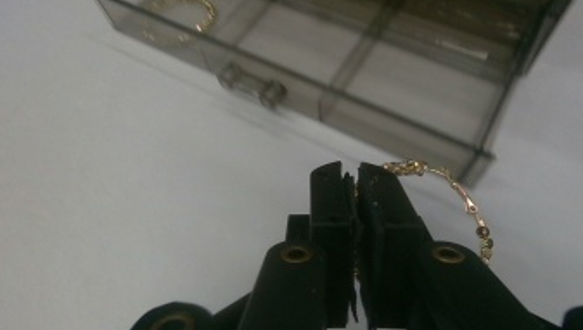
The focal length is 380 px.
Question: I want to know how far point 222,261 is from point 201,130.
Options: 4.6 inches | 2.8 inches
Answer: 2.8 inches

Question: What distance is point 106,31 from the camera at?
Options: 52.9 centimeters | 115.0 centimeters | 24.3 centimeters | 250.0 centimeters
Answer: 24.3 centimeters

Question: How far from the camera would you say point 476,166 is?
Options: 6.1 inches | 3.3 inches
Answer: 6.1 inches

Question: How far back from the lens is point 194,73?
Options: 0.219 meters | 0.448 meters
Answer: 0.219 meters

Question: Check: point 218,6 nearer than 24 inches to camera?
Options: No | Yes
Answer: Yes

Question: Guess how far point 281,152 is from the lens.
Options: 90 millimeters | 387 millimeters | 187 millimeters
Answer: 187 millimeters

